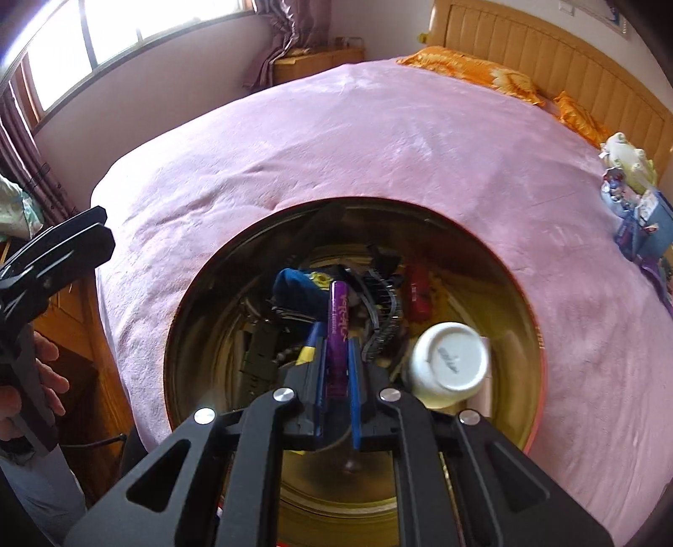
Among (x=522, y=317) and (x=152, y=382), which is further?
(x=152, y=382)

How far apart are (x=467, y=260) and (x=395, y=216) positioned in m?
0.078

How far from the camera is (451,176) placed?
0.367m

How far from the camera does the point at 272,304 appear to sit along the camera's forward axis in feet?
0.657

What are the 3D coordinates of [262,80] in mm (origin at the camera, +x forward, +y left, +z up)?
(1371, 548, 1417)

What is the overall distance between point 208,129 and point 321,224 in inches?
22.13

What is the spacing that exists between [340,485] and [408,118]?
2.230 feet

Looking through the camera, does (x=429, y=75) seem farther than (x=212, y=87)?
No

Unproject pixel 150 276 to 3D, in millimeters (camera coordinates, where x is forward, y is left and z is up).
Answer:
(258, 236, 5)

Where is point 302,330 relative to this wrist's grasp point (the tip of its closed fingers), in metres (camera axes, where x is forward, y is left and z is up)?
(0.072, 0.031, -0.004)

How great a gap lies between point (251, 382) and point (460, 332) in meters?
0.155

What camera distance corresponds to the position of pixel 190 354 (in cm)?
17.0

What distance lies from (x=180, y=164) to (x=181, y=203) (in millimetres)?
169

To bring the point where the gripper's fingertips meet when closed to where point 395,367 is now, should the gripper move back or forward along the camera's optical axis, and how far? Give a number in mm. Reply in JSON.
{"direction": "forward", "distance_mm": 50}

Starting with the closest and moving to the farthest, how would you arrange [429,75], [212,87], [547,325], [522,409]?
1. [522,409]
2. [547,325]
3. [429,75]
4. [212,87]

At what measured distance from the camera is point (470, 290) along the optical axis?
22.2 centimetres

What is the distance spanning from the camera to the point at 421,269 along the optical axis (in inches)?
9.72

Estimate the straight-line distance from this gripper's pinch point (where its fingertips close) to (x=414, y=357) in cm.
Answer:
6.2

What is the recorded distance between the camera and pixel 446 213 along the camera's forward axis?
317 millimetres

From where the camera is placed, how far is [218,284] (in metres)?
0.197

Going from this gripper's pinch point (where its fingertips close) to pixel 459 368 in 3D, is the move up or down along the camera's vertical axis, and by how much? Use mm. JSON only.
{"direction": "down", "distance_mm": 23}

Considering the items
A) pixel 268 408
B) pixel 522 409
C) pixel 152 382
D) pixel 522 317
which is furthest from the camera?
pixel 152 382

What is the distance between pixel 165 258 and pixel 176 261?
0.022 metres

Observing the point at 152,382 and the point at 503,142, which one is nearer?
the point at 152,382

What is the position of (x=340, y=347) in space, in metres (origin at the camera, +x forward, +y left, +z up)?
(0.122, 0.000, -0.033)

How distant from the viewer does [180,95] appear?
1182mm

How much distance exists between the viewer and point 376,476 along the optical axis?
16.1 cm
